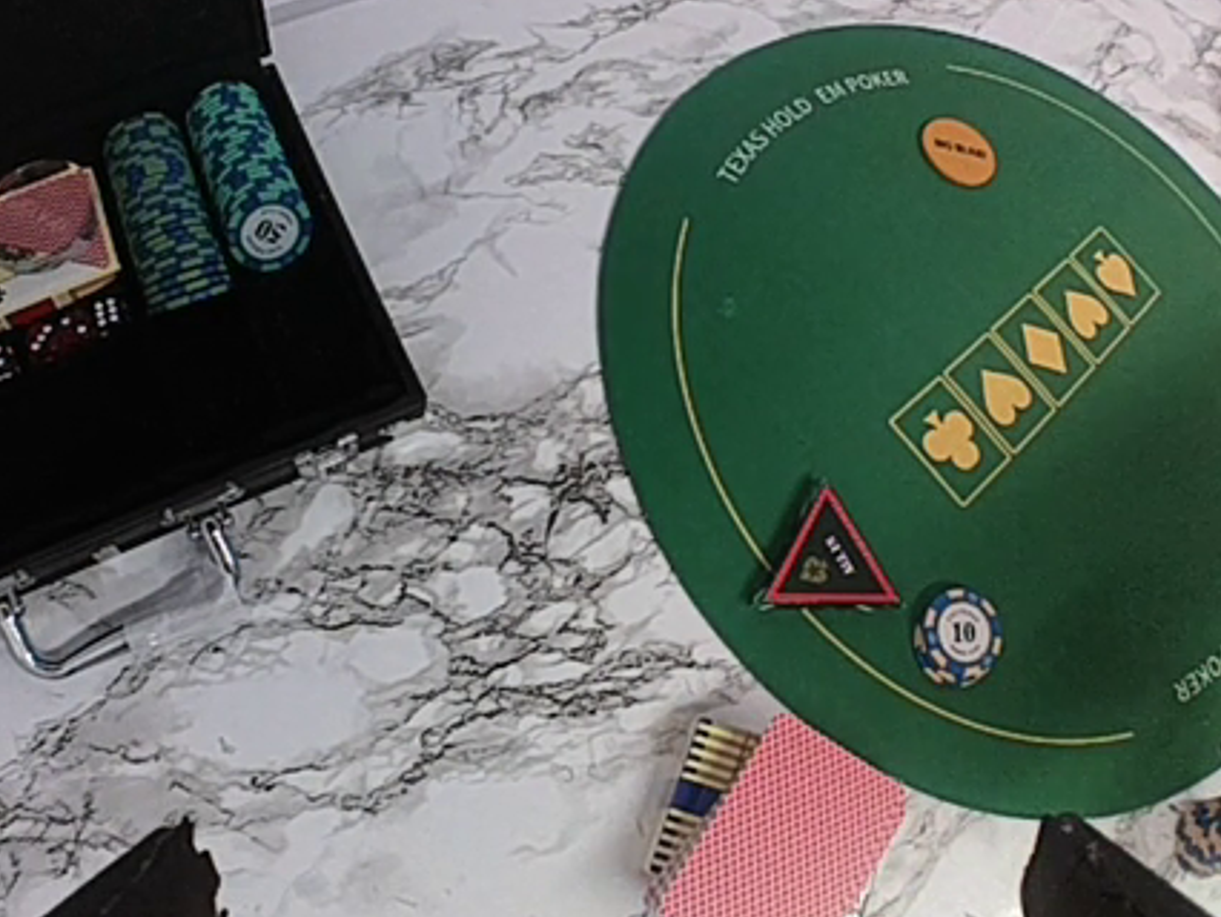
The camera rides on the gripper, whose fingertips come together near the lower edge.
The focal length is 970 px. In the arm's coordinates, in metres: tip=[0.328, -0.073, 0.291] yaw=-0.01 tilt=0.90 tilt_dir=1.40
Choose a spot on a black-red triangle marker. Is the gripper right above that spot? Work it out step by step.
Black-red triangle marker: at (829, 568)
Spot straight below the gripper: (485, 843)
Gap right in the picture ~ 0.145 m
Gap up in the picture ~ 0.112 m
Picture right, in the arm's axes = (cos(yaw), sin(yaw)) = (cos(-0.01), sin(-0.01)) = (1.000, -0.010)
Picture up, in the arm's axes = (-sin(yaw), cos(yaw)) = (0.010, 1.000)
Move = gap right * picture right + gap up * picture up = 0.145 * (1.000, -0.010) + 0.112 * (0.010, 1.000) = (0.146, 0.111) m
New position = tip + move = (0.328, -0.073) + (0.146, 0.111) = (0.474, 0.038) m
Length of the move = sqrt(0.146**2 + 0.111**2) = 0.183 m
Lined up (within 0.02 m)? 0.183 >= 0.02, so no
